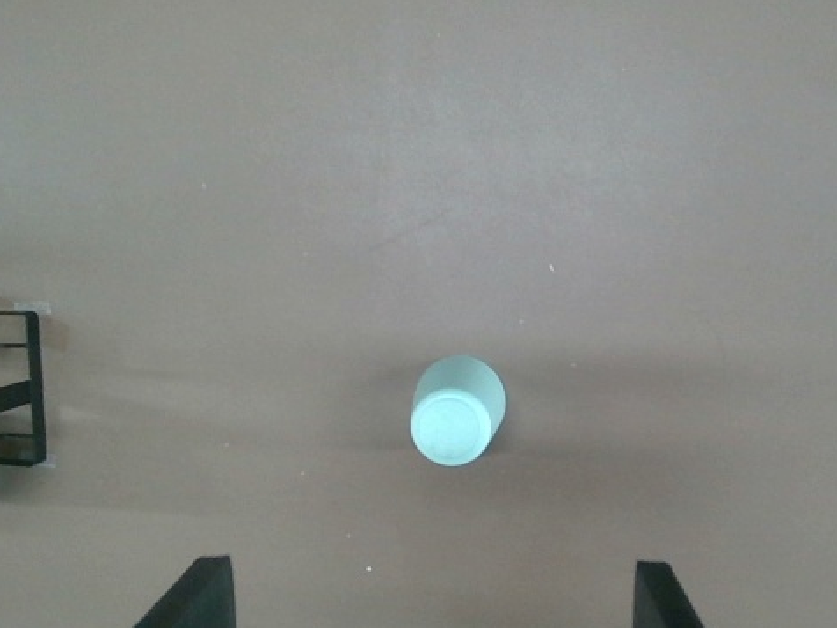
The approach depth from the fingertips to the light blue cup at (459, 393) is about 31.0 cm.
